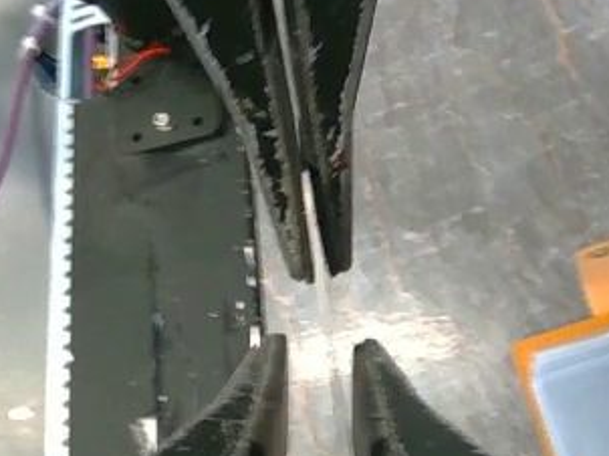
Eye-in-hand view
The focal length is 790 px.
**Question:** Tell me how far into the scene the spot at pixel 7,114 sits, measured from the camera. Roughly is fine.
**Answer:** From the look of it, the spot at pixel 7,114 is 54 centimeters from the camera.

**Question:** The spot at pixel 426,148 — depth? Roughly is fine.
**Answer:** The camera sees the spot at pixel 426,148 at a depth of 43 centimeters.

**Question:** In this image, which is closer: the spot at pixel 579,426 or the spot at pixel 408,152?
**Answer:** Weighing the spot at pixel 579,426 against the spot at pixel 408,152 for camera distance, the nearer is the spot at pixel 579,426.

